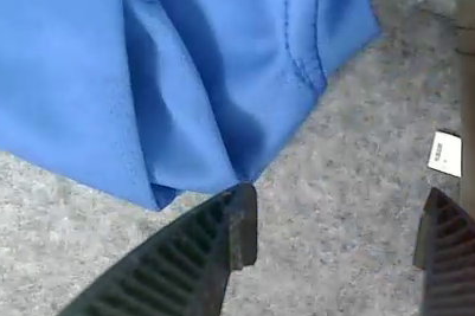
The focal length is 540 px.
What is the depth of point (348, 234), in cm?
20.1
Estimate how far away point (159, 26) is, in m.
0.153
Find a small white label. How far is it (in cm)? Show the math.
Pixel: (447, 152)
Endpoints: (444, 171), (452, 133)
Span in pixels = √((452 - 444)² + (171 - 133)²) = 39 px
Physical span ≈ 1.4 cm
Distance = focal length × physical span / span in pixels = 540 × 1.4 / 39 = 19.4 cm
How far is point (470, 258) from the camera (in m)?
0.102
